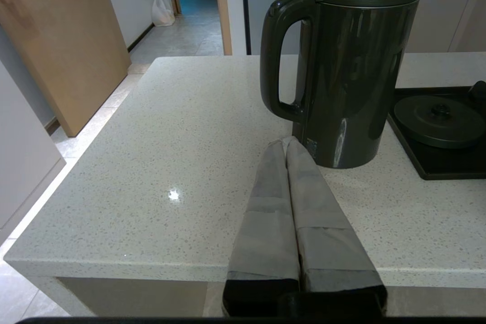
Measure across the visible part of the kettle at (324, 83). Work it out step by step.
Actual size ≈ 17.2 cm
Opposite edges: (260, 83), (395, 83)
Apparent size = 395 − 260 = 135 px
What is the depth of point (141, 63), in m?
2.52
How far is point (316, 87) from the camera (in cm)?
37.7
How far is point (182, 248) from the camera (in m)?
0.35
